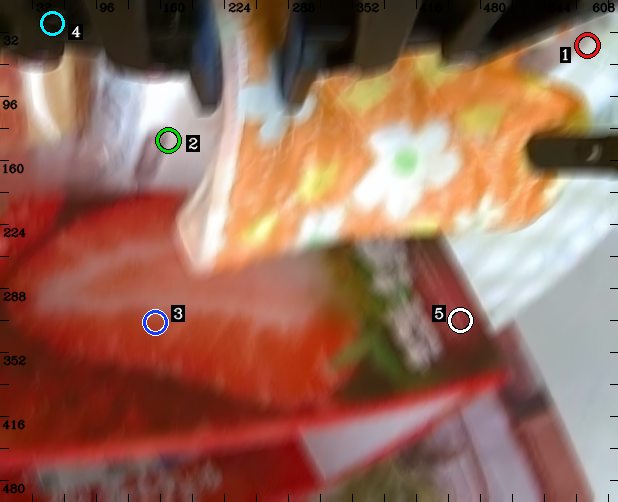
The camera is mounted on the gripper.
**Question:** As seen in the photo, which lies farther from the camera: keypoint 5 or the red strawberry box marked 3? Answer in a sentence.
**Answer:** The farther one is keypoint 5.

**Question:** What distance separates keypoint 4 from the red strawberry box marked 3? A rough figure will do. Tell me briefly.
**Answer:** Looks like 146 millimetres.

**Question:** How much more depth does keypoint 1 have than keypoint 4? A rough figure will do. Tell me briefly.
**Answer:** by 205 millimetres

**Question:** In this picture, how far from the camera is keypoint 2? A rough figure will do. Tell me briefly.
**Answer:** 199 millimetres.

